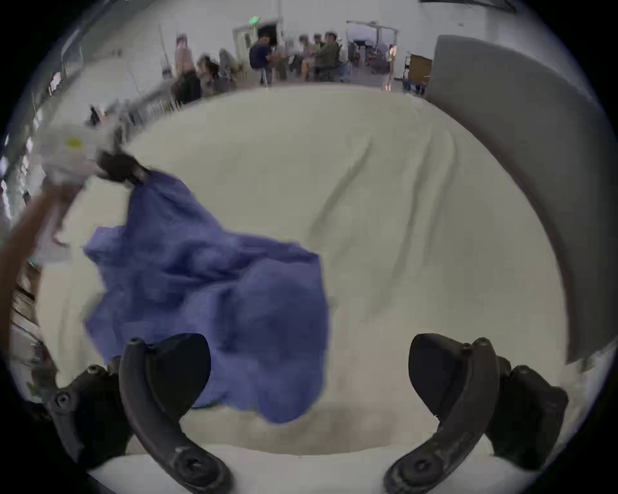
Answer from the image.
(1) I'd like the distance from the camera to the spot at (406, 182).
Solution: 27.2 centimetres
(2) I'm wondering how far the spot at (284, 368) is from the spot at (436, 121).
Solution: 87.0 centimetres
(3) How far off is the spot at (388, 340) from whoever took this picture?
Solution: 15.5 centimetres
(4) Check if the spot at (284, 368) is closer to camera than the spot at (436, 121). (yes/no)
Solution: yes
